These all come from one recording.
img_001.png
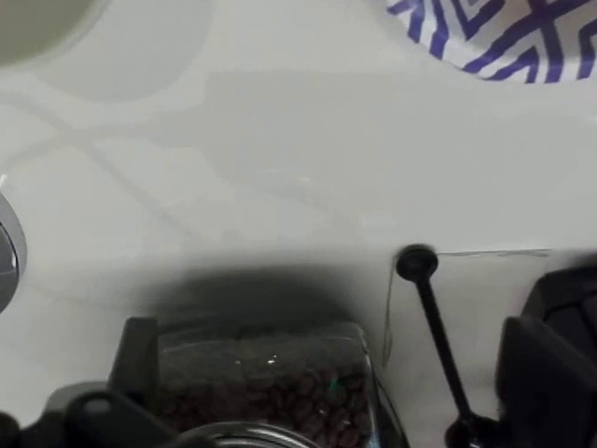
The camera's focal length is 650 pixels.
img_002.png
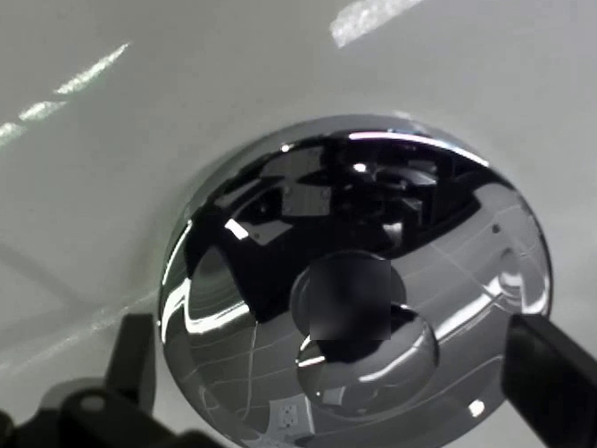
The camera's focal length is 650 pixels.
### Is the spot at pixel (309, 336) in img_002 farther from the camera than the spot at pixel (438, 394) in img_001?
No.

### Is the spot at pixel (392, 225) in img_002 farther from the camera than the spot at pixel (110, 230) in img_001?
No.

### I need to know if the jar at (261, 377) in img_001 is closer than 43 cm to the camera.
Yes.

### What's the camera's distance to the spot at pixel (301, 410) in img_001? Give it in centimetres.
28.5 cm.

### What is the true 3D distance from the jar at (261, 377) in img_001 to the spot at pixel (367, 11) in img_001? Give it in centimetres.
16.1 cm.

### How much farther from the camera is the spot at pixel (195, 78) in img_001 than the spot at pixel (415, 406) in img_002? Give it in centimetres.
4.7 cm.

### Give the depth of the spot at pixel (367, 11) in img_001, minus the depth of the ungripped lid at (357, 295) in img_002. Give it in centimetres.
5.3 cm.

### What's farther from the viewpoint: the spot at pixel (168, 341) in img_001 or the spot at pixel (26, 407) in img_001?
The spot at pixel (26, 407) in img_001.

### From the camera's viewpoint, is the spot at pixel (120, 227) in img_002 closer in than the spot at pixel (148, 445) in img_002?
No.

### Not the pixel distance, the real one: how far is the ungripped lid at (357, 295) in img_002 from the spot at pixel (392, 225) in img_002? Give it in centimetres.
2.6 cm.

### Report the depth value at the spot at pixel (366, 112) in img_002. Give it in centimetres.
20.6 cm.

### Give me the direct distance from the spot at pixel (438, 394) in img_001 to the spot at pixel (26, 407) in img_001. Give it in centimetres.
27.0 cm.

